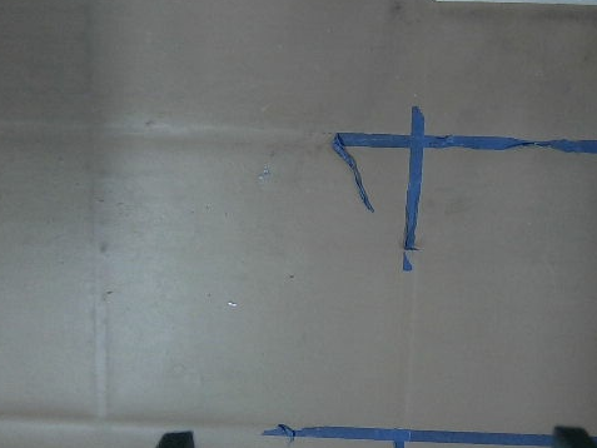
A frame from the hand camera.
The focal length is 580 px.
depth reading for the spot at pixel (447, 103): 44 cm
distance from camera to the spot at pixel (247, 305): 47 cm
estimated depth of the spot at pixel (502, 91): 44 cm
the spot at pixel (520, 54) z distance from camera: 43 cm
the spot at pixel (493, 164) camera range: 45 cm
